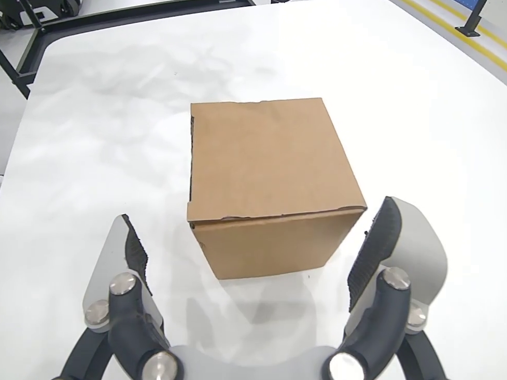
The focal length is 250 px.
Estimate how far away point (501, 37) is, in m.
1.649
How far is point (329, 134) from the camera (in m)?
0.138
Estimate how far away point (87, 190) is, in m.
0.218
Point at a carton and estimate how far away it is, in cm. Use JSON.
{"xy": [266, 159], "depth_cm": 12.7}
